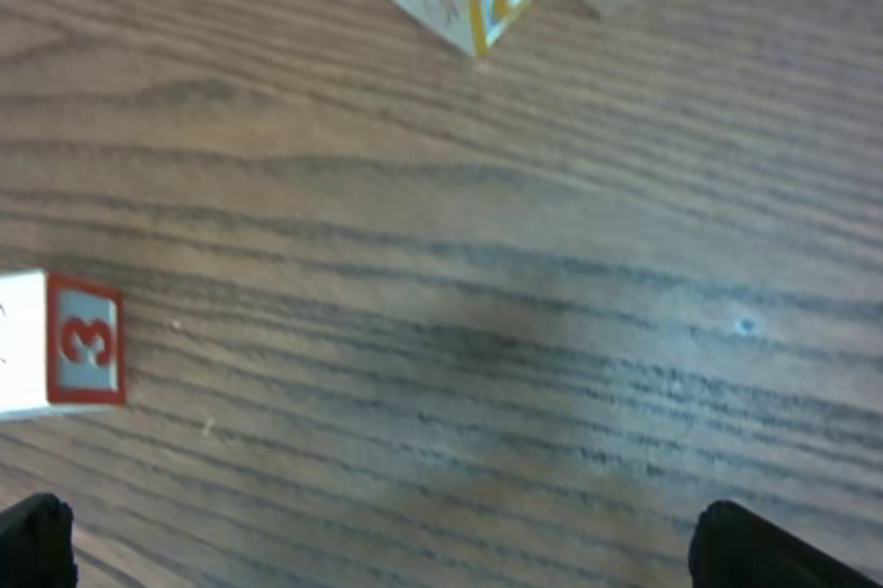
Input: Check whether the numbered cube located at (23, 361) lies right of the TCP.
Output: no
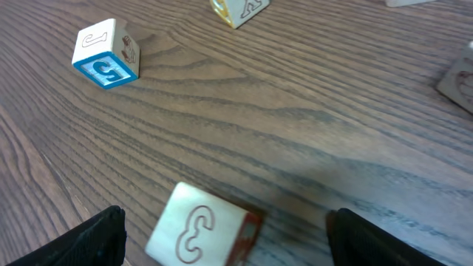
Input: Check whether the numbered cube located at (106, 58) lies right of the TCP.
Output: no
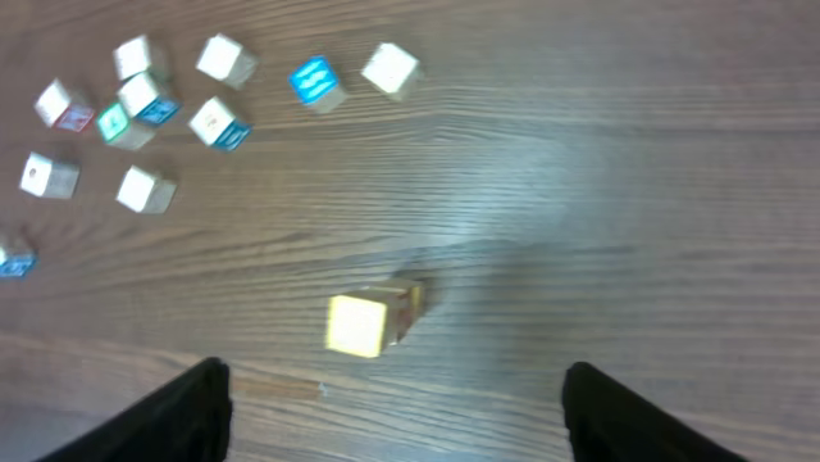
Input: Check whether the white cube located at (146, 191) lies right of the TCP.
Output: no
